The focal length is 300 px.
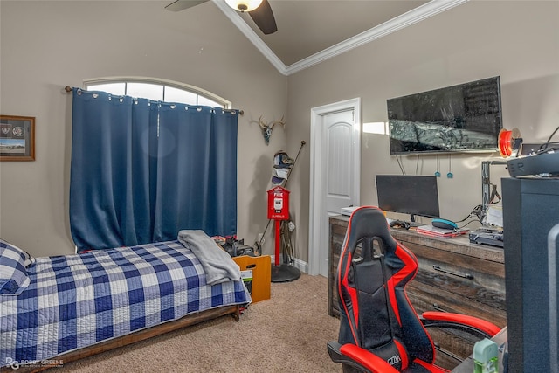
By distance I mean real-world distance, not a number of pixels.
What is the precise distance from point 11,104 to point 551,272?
3588 mm

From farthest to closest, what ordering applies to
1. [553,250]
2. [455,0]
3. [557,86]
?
[455,0], [557,86], [553,250]

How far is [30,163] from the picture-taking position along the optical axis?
269cm

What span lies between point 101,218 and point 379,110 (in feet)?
9.66

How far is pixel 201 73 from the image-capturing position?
354 centimetres

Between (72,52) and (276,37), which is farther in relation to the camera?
(276,37)

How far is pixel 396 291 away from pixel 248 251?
1.97 m

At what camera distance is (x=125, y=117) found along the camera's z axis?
299 centimetres

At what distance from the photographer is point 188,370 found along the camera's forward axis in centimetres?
199

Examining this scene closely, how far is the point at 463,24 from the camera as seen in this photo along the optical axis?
2.37m

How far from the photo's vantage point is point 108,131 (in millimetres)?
2898

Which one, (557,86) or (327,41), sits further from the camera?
(327,41)

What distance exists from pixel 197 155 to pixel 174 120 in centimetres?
45

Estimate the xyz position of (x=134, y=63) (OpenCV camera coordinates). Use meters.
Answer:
(-1.52, -1.29, 3.12)

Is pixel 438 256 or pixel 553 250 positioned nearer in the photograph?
pixel 553 250

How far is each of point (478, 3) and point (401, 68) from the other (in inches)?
28.0

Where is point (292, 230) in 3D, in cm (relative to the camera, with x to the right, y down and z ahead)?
(17, 59, 406)

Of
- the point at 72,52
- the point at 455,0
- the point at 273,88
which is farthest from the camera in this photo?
the point at 273,88

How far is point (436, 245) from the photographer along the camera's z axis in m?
1.98

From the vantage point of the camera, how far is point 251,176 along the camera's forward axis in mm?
3973

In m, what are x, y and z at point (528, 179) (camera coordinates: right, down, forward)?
(0.42, -0.01, 0.50)

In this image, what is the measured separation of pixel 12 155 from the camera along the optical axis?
261 centimetres

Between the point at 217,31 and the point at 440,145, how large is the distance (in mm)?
2841
